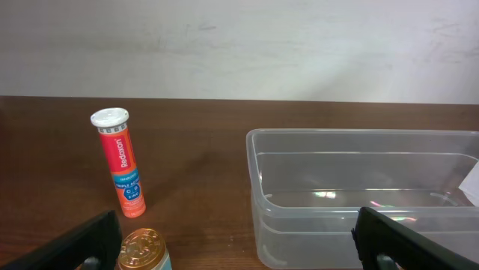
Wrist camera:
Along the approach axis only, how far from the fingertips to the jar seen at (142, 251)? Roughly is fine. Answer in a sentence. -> Only counting the approach direction, the jar seen at (142, 251) is forward of the fingertip plane by 0.07 meters.
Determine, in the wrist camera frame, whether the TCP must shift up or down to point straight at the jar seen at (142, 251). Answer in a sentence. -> In the camera picture, the jaws need to travel toward the jar seen at (142, 251) by going down.
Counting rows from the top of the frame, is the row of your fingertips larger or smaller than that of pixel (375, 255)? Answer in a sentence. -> The row number is smaller for the fingertips.
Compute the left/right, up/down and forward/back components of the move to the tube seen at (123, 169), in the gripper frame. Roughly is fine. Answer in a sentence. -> The TCP reaches the tube seen at (123, 169) after a tool-frame translation of 0.13 meters to the left, 0.08 meters down and 0.15 meters forward.
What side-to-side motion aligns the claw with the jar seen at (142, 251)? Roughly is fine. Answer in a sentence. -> The lateral shift required before the jaws line up with the jar seen at (142, 251) is 0.08 meters to the left.
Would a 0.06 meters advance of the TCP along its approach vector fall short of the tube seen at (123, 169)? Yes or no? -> yes
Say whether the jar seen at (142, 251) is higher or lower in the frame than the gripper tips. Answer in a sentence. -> In the frame, the jar seen at (142, 251) appears lower than the gripper tips.
